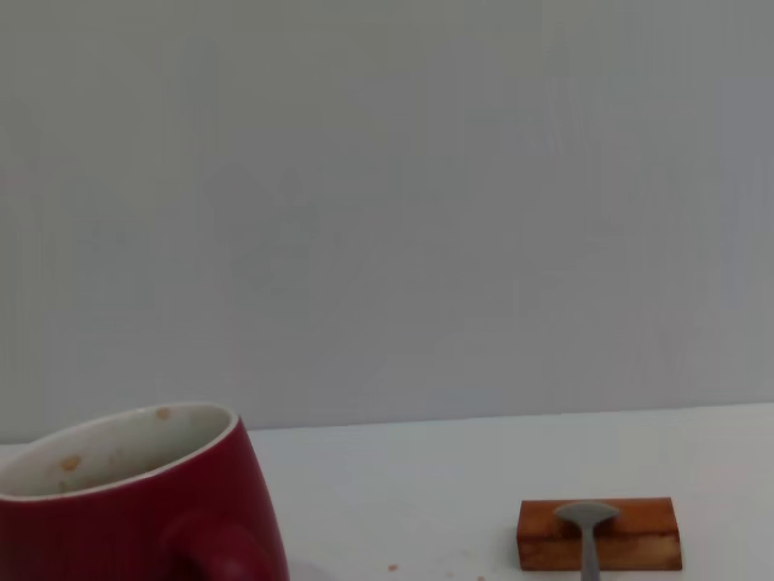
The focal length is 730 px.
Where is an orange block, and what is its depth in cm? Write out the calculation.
Position in the image: (599, 535)
Endpoints: (517, 534), (679, 534)
Apparent size = 679 − 517 = 162 px
Actual size ≈ 6.0 cm
Depth = focal length × actual size / apparent size = 730 × 6.0 / 162 = 27.0 cm
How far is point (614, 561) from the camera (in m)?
0.282
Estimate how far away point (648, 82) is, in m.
0.393
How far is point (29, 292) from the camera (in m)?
0.518
